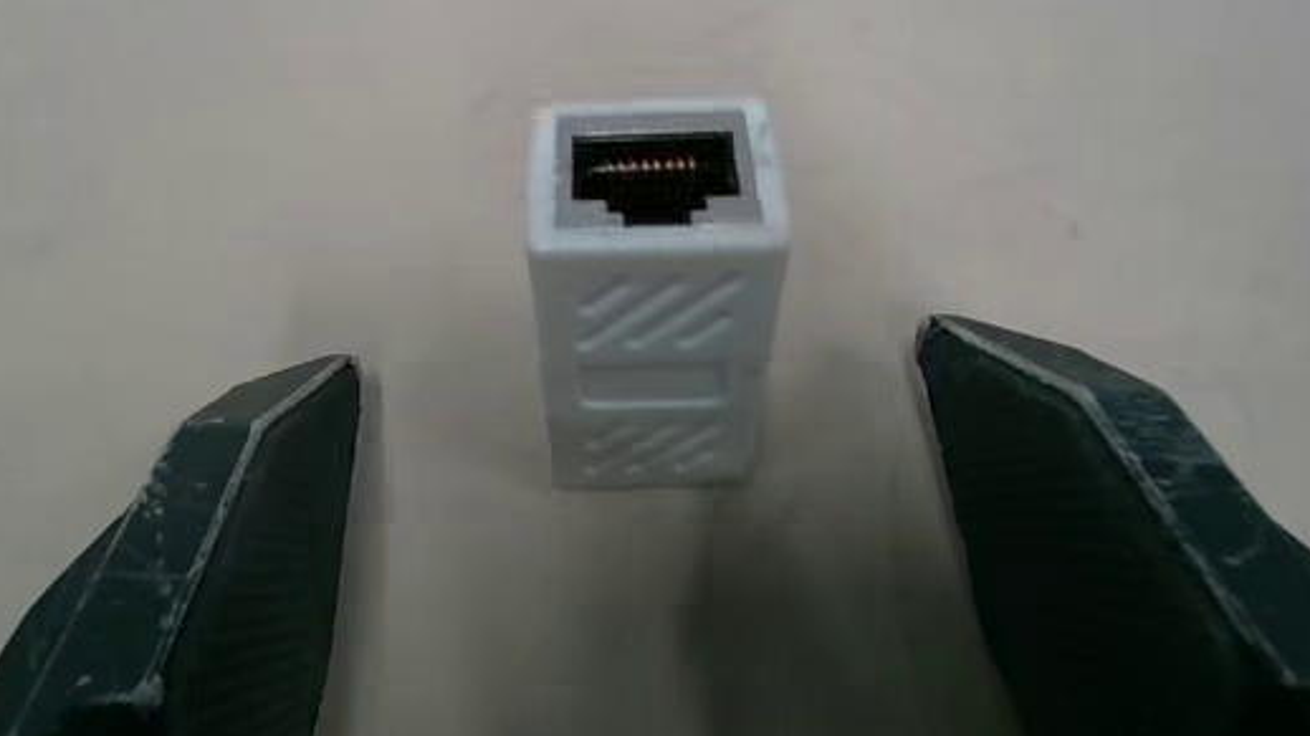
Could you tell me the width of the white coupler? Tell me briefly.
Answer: About 0.020 m, judging by the image.
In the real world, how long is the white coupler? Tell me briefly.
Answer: Maybe 0.036 m.
